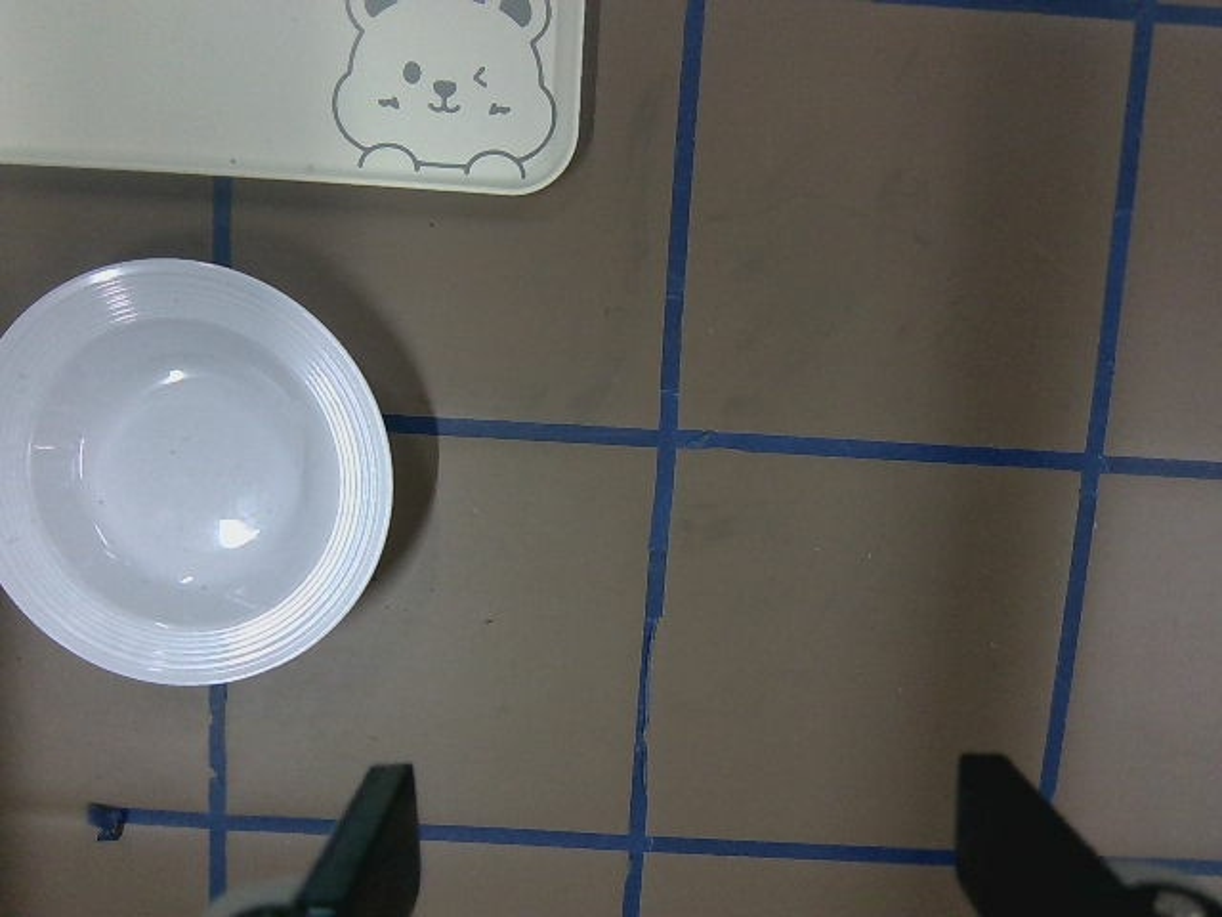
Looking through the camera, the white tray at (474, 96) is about 0.463m away.
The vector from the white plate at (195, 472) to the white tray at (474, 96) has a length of 0.251m.
